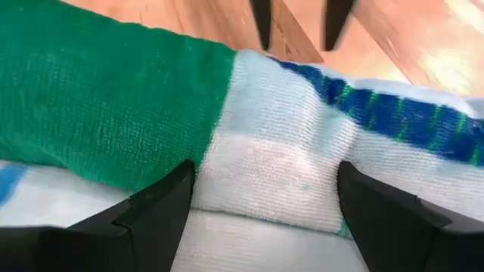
(1) What is the Euclidean distance from the gripper fingertips to the roll located at (x=264, y=166)?
Solution: 0.3 in.
